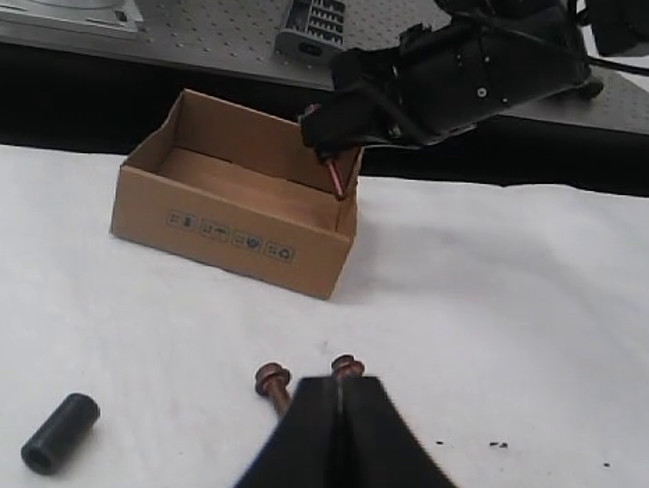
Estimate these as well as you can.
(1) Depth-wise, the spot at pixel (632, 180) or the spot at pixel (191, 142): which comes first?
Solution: spot at pixel (191, 142)
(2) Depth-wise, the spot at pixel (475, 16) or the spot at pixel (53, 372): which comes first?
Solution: spot at pixel (53, 372)
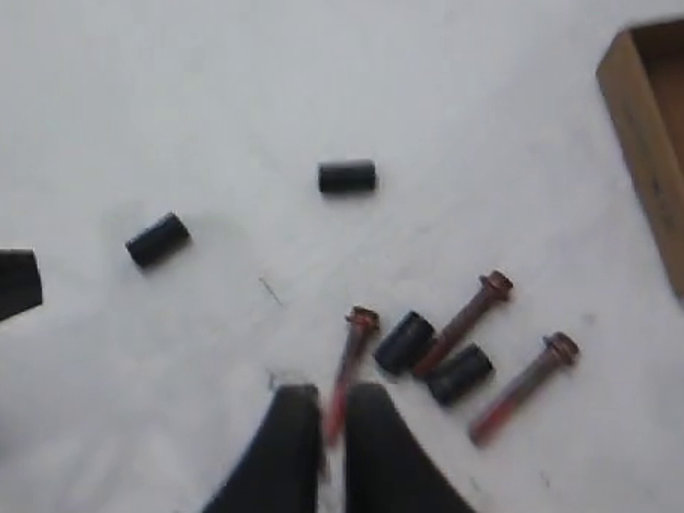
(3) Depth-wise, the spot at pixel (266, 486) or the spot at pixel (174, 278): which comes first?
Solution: spot at pixel (266, 486)
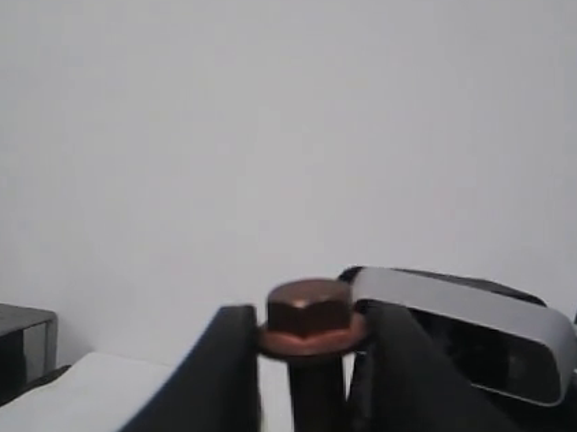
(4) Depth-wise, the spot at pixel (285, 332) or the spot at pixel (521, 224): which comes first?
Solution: spot at pixel (285, 332)
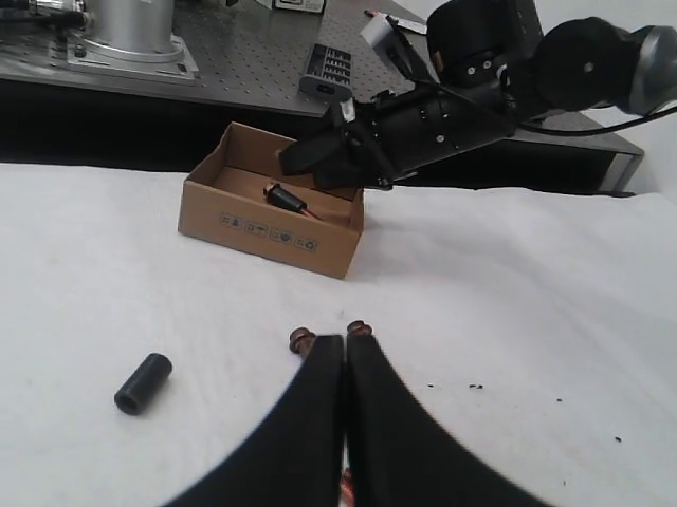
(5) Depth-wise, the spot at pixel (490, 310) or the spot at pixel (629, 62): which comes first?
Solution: spot at pixel (629, 62)
